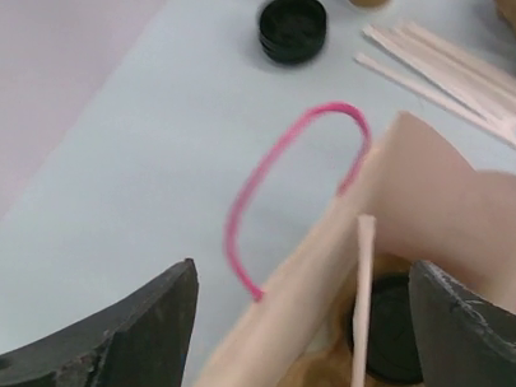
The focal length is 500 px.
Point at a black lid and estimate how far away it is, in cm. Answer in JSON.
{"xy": [293, 23], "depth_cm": 65.3}
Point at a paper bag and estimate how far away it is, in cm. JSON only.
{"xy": [483, 224], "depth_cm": 32.3}
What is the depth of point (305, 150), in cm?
59.5
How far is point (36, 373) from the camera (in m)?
0.069
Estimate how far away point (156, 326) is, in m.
0.109
